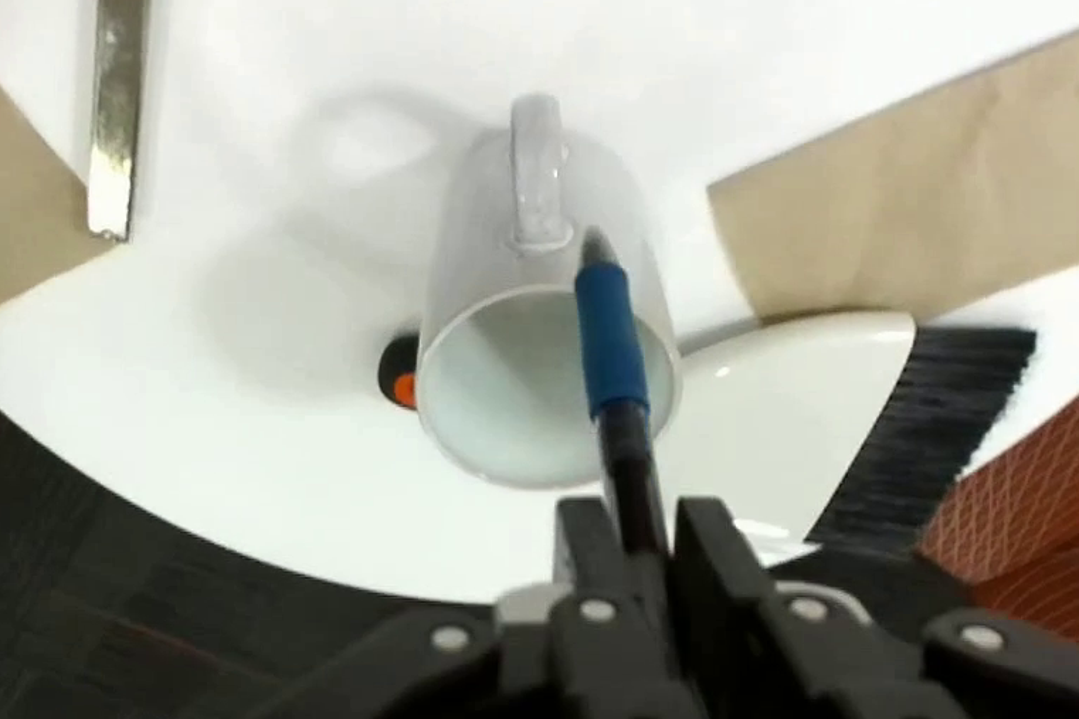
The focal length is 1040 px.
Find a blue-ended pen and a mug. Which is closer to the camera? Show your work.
Blue-ended pen: at (614, 369), depth ≈ 19.2 cm
Mug: at (545, 185), depth ≈ 31.8 cm
Comparison: 19.2 < 31.8
Closer to the camera: blue-ended pen
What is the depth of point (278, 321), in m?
0.48
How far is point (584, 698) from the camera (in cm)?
10.2
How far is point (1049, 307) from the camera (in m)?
0.47
